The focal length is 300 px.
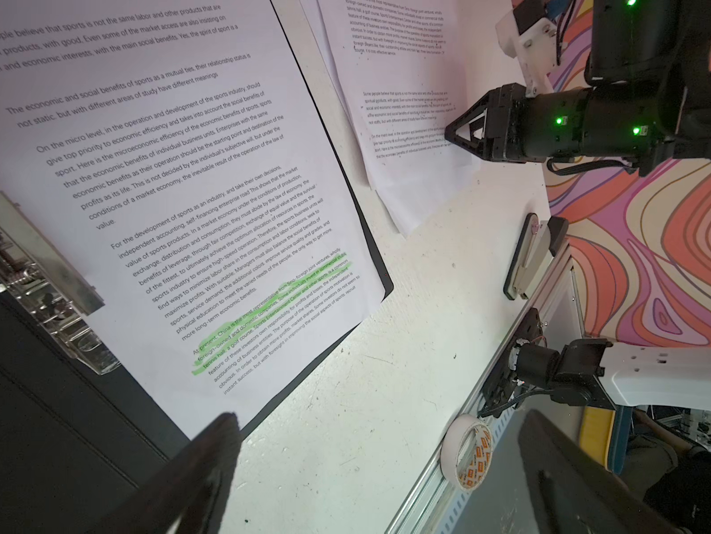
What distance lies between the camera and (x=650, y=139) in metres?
0.22

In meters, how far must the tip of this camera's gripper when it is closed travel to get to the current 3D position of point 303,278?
0.19

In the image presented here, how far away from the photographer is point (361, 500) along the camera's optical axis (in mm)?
333

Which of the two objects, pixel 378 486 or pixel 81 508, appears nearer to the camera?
pixel 81 508

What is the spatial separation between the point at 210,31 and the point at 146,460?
28.2 cm

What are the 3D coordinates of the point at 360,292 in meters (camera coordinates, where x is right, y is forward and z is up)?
(0.006, 0.306, -0.024)

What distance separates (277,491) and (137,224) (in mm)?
236

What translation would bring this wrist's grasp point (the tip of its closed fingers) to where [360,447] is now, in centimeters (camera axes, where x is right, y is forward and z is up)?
(0.1, 23.2, -13.3)

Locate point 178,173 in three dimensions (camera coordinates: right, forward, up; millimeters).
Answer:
(-121, 213, 60)

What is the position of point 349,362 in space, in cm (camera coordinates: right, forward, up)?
(-0.5, 31.0, -9.1)

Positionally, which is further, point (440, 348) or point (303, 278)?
point (440, 348)

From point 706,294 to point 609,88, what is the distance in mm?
543

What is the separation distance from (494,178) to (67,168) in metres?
0.47

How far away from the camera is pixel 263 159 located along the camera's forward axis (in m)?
0.24

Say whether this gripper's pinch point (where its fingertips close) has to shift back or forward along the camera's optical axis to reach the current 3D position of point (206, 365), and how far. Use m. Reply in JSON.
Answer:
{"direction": "forward", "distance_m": 0.137}

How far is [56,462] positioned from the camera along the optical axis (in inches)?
7.47

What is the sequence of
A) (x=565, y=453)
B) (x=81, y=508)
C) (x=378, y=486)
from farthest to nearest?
(x=378, y=486) → (x=81, y=508) → (x=565, y=453)

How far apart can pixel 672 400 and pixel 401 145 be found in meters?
0.42

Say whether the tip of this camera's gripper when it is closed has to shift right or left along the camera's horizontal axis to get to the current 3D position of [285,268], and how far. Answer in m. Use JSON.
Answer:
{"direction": "left", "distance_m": 0.065}

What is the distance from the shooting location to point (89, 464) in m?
0.20

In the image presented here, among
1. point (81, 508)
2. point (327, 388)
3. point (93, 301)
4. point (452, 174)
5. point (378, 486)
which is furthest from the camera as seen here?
point (452, 174)

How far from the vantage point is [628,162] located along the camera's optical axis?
0.804ft

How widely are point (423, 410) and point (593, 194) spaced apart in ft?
1.70

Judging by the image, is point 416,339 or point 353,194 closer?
point 353,194

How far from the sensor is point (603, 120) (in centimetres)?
23.5

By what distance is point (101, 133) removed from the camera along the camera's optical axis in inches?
7.46

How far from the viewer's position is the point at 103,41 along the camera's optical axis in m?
0.19
